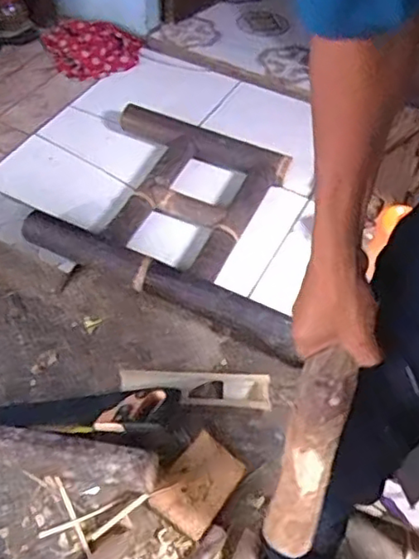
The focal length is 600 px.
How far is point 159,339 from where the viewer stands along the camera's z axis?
4.387ft

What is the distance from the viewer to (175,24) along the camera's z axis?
6.286 ft

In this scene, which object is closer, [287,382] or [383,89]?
[383,89]

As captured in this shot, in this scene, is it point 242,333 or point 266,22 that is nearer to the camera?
point 242,333

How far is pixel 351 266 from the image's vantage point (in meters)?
0.50

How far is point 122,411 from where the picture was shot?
3.703 feet

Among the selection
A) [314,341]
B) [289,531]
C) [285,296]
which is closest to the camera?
[314,341]

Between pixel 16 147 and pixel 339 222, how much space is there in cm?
129.8

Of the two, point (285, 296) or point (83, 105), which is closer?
point (285, 296)

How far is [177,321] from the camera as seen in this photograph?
4.485 feet

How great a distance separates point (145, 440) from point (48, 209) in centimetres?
62.0

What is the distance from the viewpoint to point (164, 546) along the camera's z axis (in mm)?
1088

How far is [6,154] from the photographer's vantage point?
1.57m

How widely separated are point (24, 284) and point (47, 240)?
113 mm

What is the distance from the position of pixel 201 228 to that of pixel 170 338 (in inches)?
10.82

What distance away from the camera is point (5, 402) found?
123.1cm

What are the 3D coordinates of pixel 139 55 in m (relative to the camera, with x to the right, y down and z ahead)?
(-0.218, -0.697, 1.810)

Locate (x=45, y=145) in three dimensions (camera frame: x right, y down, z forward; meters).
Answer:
(-0.438, -0.359, 1.561)

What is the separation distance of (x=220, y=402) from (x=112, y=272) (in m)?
0.39

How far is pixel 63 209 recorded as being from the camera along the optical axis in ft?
4.68

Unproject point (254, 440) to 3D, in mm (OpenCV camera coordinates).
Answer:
(87, 311, 1209)

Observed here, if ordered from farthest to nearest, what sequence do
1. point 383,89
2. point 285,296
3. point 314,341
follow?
point 285,296, point 314,341, point 383,89

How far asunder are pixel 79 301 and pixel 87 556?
52.1 centimetres
